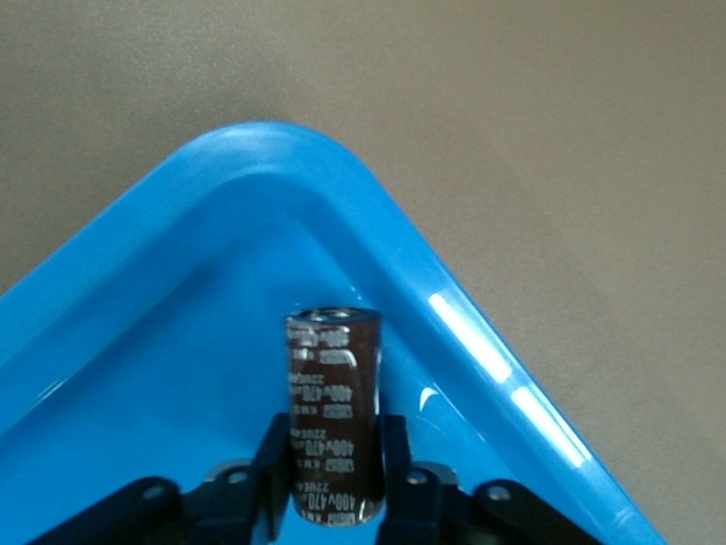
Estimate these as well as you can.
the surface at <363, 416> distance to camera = 0.132m
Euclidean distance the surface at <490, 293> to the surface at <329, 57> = 0.094m
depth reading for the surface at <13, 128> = 0.144m
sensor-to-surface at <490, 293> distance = 0.161m
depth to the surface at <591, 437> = 0.169m
